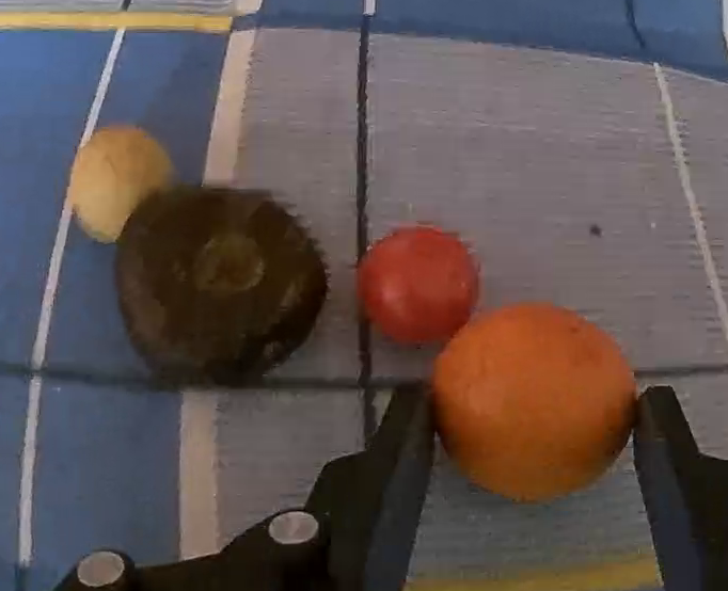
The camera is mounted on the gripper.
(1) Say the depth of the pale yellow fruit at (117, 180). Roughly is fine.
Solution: It's about 13 cm away.
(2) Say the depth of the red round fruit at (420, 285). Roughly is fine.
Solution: It's about 13 cm away.
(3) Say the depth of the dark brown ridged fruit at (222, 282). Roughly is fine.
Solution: It's about 13 cm away.
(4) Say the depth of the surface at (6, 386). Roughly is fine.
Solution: It's about 13 cm away.
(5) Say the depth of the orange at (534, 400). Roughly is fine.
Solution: It's about 10 cm away.
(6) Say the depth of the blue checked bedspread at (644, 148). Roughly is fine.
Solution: It's about 17 cm away.
